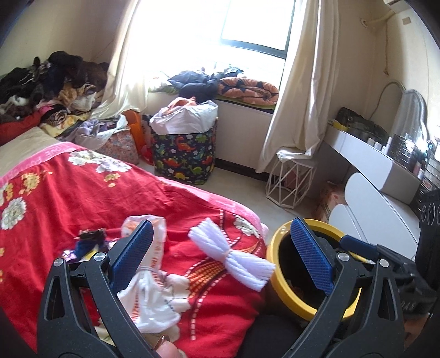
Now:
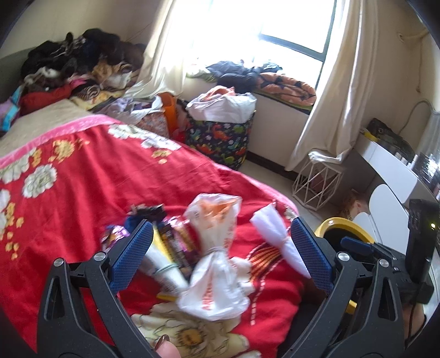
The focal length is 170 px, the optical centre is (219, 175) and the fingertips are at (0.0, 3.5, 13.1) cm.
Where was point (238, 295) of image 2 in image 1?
[162, 312]
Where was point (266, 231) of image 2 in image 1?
[205, 246]
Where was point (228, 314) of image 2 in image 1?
[146, 328]
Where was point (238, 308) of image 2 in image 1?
[157, 323]
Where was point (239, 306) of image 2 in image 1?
[158, 322]
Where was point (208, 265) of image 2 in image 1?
[133, 284]
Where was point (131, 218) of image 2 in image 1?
[80, 243]
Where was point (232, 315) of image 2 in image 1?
[151, 330]
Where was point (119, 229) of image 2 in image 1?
[68, 253]
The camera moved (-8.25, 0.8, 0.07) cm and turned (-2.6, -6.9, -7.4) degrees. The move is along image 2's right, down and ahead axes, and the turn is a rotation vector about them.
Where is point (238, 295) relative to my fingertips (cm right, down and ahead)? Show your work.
Match in image 1: (162, 312)
Lens distortion: too large to triangulate
Depth by eye ≈ 14.5 cm
Right of the camera ≈ 2.0 cm
Down from the camera ≈ 12.7 cm
From the fingertips = (right, down, depth) - fingertips = (2.0, 12.7, 14.5) - (0.0, 3.5, 13.1) = (2.0, 9.2, 1.4) cm
Between the fingers? no
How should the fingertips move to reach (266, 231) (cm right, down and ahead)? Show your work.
Match in image 1: (205, 246)
Lens distortion: too large to triangulate
Depth by eye ≈ 25.6 cm
Right of the camera ≈ 7.6 cm
Down from the camera ≈ 9.0 cm
From the fingertips = (right, down, depth) - fingertips = (7.6, 9.0, 25.6) - (0.0, 3.5, 13.1) = (7.6, 5.5, 12.5) cm
Between the fingers? no
